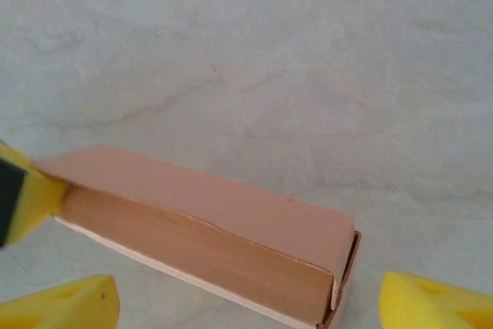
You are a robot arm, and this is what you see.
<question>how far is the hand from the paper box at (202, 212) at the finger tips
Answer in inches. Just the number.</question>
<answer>2.1</answer>
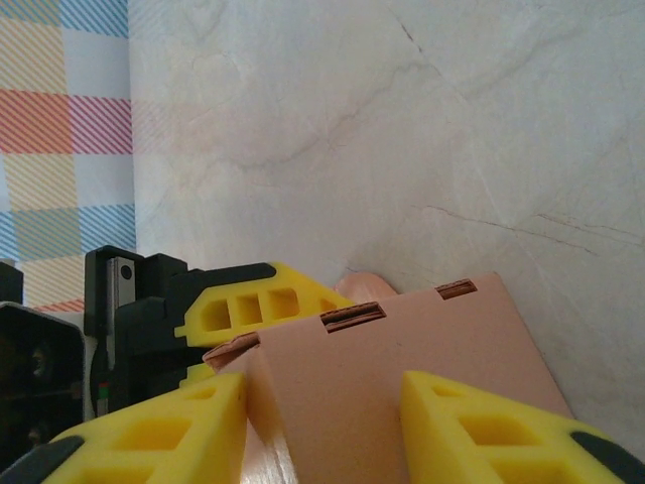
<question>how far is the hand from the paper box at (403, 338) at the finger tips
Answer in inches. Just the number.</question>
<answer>1.0</answer>
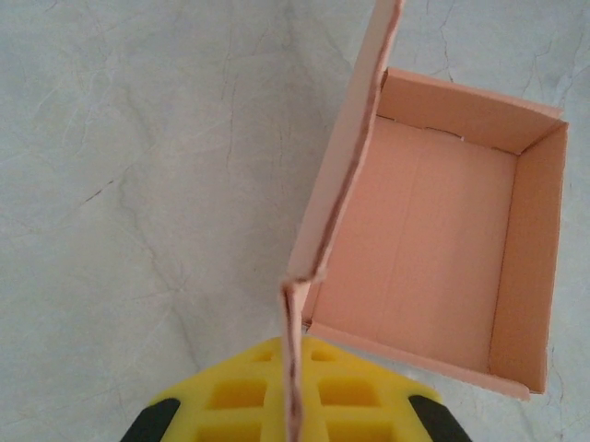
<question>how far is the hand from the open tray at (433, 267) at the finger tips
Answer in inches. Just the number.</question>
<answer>5.6</answer>
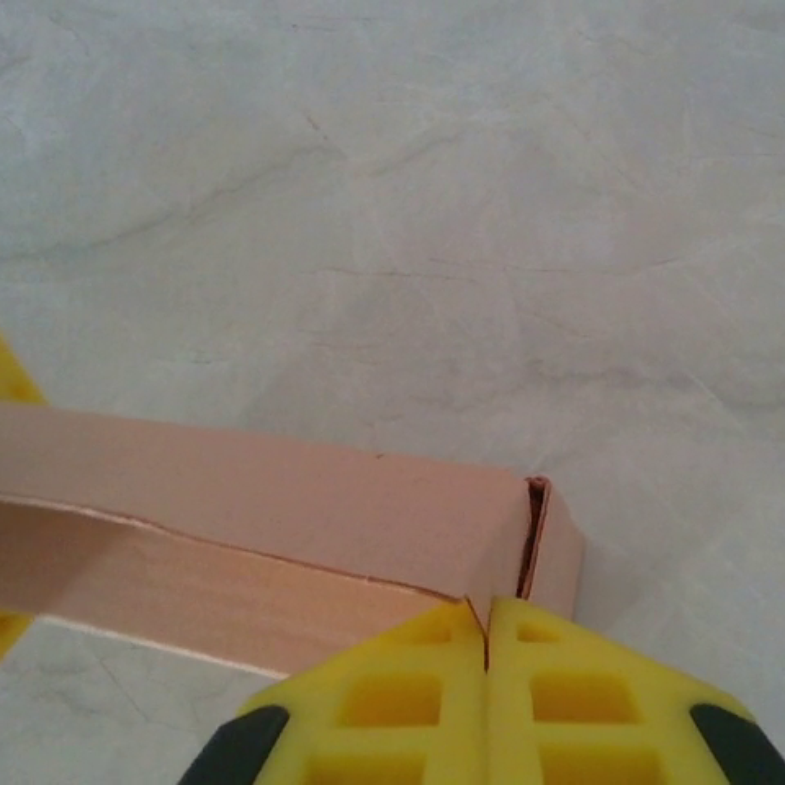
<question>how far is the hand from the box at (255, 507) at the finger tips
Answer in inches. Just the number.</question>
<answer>1.7</answer>
